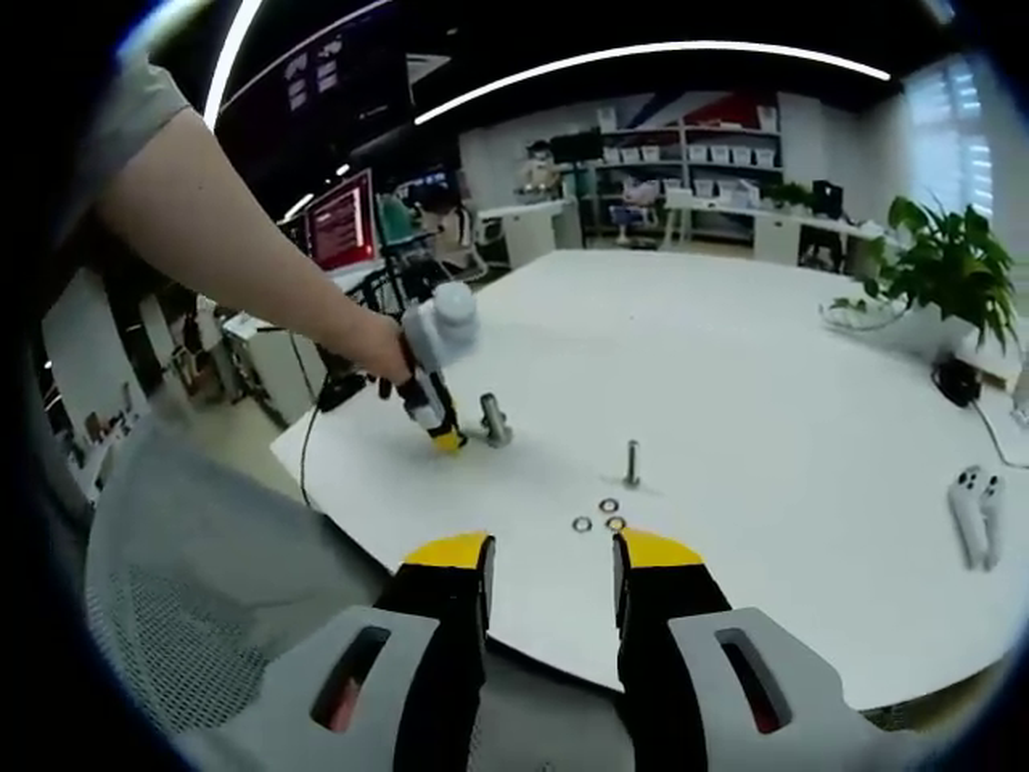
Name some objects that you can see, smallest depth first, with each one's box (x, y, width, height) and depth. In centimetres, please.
- metal bolt: [622, 439, 18, 50]; 32.9 cm
- metal bolt: [481, 392, 32, 55]; 40.4 cm
- computer monitor: [305, 170, 73, 102]; 69.6 cm
- green potted plant: [762, 182, 52, 29]; 218.5 cm
- computer monitor: [550, 130, 53, 34]; 322.5 cm

